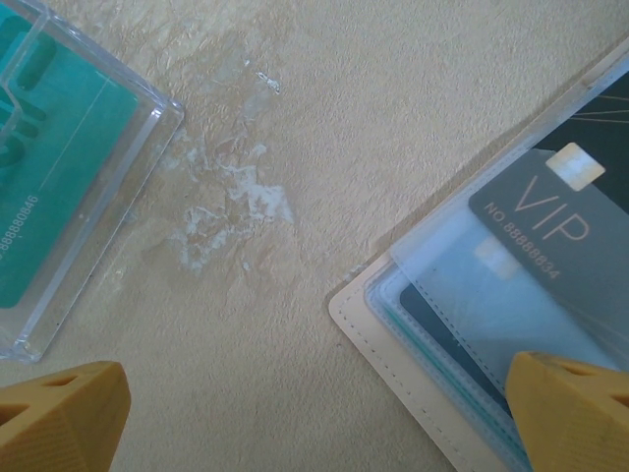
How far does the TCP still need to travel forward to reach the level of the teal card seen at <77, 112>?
6.0 centimetres or so.
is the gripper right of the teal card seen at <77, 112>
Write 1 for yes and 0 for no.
1
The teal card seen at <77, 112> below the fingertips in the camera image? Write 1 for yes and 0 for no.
0.
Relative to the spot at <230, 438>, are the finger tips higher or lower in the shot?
In the shot, the finger tips appear higher than the spot at <230, 438>.
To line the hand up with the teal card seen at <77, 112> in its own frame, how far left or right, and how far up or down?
Shift 7.8 centimetres left and 5.3 centimetres up.
